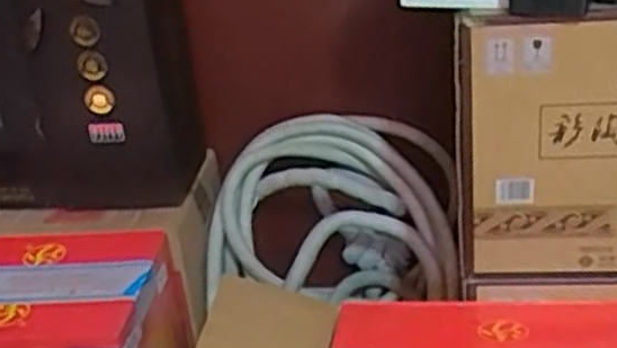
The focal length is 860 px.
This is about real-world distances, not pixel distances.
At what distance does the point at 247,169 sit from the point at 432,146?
30.3 cm

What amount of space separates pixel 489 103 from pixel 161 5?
524 millimetres

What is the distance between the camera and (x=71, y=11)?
112.3 cm

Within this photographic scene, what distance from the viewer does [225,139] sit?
60.55 inches

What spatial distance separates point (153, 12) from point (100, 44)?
8.8 centimetres

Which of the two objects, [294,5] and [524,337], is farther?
[294,5]

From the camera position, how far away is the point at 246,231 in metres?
1.301

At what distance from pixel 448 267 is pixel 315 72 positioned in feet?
1.309

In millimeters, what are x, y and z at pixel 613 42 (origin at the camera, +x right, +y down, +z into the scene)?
(300, -130, 836)

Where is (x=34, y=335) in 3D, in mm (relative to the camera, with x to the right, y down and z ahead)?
(-327, 192, 1038)

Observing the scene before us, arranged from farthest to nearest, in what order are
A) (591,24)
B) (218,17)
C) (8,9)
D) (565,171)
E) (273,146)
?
(218,17) > (273,146) > (8,9) > (565,171) > (591,24)

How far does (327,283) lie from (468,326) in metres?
0.535

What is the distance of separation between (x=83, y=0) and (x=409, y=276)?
67.6 centimetres

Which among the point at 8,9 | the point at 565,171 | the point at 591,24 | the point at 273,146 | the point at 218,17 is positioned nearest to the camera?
the point at 591,24

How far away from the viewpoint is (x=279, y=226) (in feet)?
4.565

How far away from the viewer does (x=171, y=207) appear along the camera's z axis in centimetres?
125.5

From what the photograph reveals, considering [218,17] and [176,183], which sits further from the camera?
[218,17]

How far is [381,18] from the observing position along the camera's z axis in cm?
129.1

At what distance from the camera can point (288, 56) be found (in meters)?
1.436

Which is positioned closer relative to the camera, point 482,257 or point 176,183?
point 482,257

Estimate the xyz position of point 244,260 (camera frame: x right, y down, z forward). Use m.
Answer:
(-0.095, 0.130, 1.297)

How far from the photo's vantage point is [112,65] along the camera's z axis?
1.167m

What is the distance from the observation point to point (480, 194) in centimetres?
94.5
